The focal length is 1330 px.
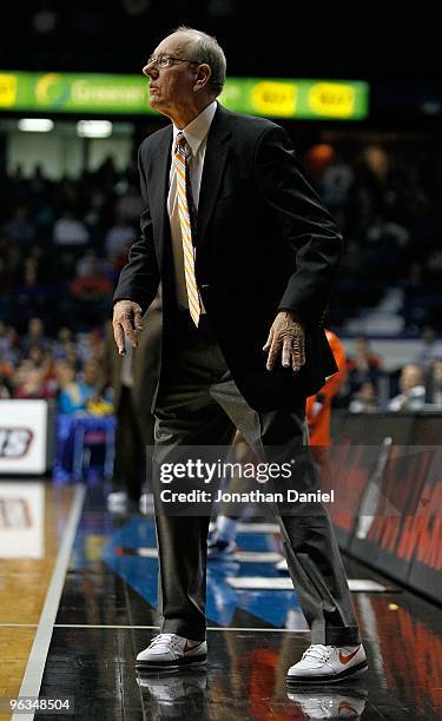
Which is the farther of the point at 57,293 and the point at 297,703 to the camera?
the point at 57,293

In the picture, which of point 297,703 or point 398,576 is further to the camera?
point 398,576

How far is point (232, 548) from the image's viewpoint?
342 inches

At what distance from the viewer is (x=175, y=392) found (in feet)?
15.9

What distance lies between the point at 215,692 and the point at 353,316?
2000cm

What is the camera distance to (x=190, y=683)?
454 centimetres

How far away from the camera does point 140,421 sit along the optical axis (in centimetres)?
1161

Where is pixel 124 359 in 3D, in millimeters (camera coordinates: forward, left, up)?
(12664, 922, 6)

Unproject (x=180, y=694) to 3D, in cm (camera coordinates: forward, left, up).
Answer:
(436, 13, -110)

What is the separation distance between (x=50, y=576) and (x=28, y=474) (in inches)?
389

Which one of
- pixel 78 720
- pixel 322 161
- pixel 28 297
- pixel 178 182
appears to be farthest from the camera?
pixel 322 161

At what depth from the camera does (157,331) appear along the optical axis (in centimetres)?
1157

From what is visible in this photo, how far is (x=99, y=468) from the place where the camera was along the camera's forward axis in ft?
58.3

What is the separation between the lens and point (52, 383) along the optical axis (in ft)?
60.9

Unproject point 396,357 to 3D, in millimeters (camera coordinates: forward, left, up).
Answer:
(21875, -2895, 49)

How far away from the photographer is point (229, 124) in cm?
469

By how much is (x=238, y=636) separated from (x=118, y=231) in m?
20.2

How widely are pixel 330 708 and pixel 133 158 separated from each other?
2858 centimetres

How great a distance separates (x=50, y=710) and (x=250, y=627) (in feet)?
6.39

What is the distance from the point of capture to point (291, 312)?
4.36m

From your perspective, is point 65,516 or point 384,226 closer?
point 65,516

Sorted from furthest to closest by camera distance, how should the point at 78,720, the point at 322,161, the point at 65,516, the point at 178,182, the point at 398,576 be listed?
the point at 322,161 > the point at 65,516 > the point at 398,576 > the point at 178,182 > the point at 78,720

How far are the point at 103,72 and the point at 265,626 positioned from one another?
20359mm
